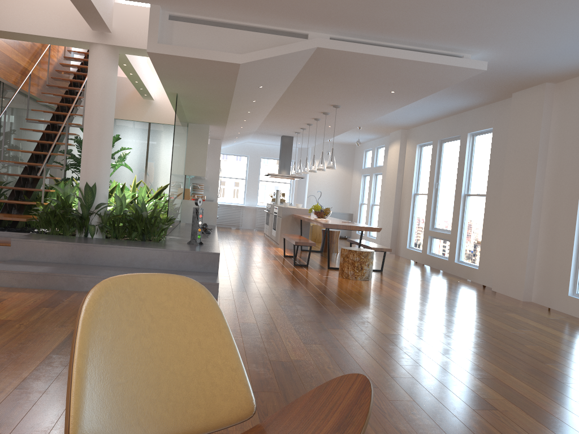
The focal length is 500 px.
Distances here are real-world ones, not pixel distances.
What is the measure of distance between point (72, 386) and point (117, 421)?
161 mm

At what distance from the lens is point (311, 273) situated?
6.97m

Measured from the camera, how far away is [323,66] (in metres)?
5.64

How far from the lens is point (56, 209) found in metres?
5.91

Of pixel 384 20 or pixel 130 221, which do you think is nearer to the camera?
pixel 384 20

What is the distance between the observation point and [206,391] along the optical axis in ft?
5.08

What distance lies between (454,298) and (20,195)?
5619mm

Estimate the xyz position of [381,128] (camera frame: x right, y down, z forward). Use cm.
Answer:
(200, -193, 1093)

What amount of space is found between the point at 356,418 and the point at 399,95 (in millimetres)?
6004

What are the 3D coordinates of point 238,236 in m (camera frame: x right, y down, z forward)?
(-1.22, 0.46, 11.94)

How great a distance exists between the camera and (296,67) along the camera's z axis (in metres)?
5.65

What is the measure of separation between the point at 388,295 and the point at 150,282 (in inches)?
179

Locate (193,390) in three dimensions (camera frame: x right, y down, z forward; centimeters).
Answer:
(-30, 53, 154)

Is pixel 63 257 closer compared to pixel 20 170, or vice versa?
pixel 63 257

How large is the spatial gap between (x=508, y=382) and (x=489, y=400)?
406 mm

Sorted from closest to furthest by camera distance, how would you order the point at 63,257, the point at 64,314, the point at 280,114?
the point at 64,314 → the point at 63,257 → the point at 280,114

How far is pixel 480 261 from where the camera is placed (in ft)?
24.6

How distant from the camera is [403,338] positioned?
3943 millimetres

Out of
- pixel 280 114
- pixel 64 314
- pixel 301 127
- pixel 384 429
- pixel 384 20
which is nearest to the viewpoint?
pixel 384 429

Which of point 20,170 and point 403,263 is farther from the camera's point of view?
point 403,263

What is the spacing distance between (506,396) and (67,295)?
3.56 meters

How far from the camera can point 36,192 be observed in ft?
21.6

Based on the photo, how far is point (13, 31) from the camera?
552cm
